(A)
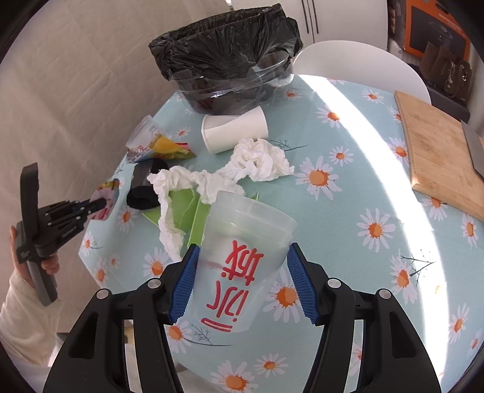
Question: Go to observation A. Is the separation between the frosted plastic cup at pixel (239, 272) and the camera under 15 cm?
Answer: yes

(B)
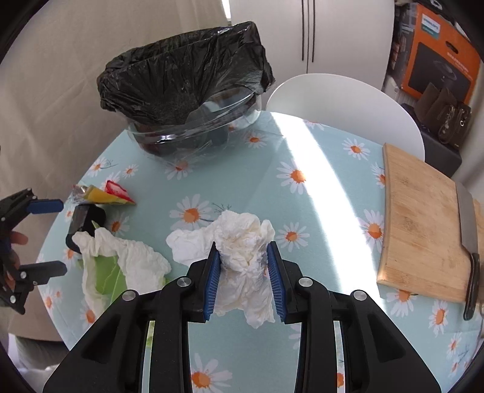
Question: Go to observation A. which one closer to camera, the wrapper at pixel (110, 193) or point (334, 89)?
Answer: the wrapper at pixel (110, 193)

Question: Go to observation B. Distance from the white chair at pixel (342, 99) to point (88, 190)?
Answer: 50.2 cm

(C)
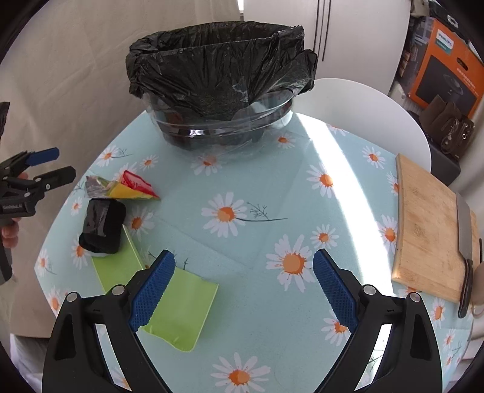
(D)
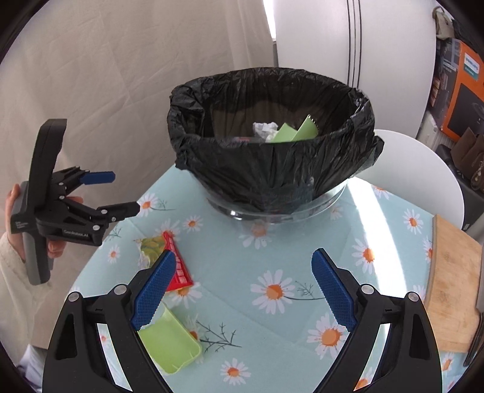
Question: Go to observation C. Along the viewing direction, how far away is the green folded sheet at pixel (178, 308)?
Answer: 17.0 cm

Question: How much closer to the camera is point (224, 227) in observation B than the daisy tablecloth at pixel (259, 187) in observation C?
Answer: 13.4 cm

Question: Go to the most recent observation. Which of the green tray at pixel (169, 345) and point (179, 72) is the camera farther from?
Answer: point (179, 72)

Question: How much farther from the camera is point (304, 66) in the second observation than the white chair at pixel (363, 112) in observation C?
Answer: 56.1 cm

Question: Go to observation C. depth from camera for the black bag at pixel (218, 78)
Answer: 14.2 cm

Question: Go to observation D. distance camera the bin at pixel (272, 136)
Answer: 26.1 cm

